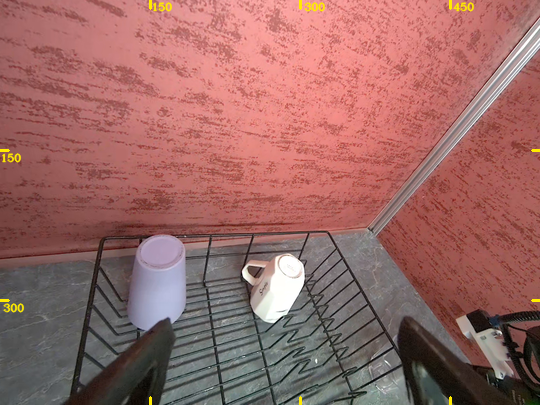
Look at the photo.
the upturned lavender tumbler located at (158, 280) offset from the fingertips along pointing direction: 165 millimetres
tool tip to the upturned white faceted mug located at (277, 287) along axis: 225 millimetres
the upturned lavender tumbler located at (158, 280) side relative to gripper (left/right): left
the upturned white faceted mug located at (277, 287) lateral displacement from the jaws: left by 9 millimetres
